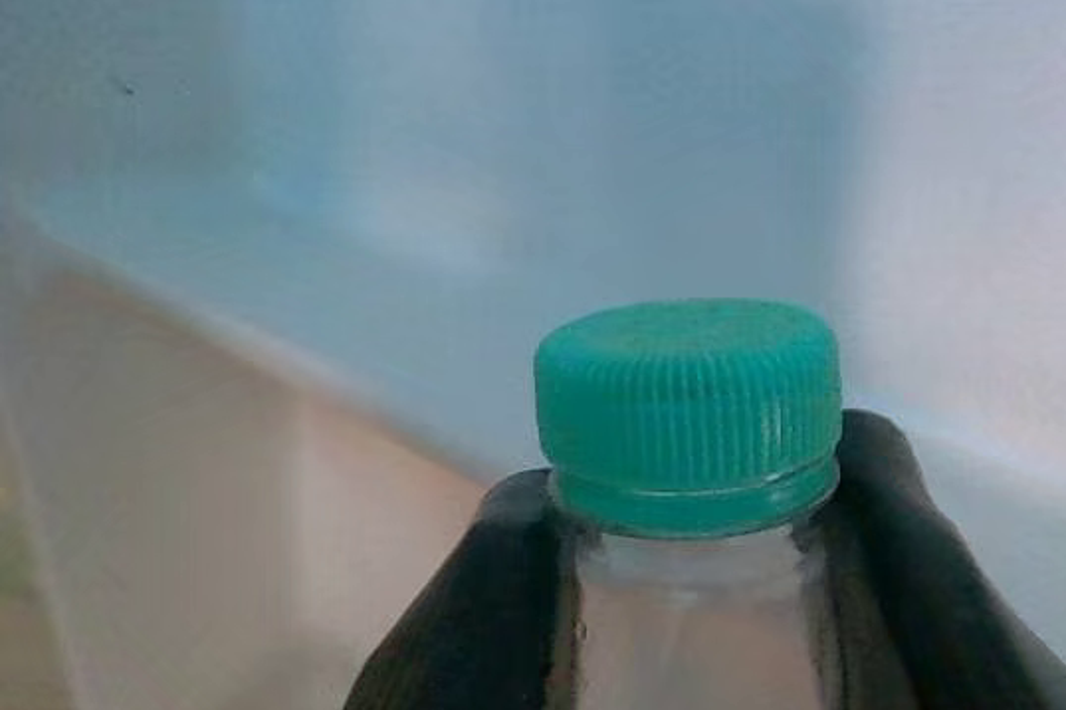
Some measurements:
How wide does the hand have to open to take the ribbed teal screw cap in centimeters? Roughly is fine. -> 3cm
What depth does the camera see the ribbed teal screw cap at in centimeters? Roughly is fine. -> 7cm
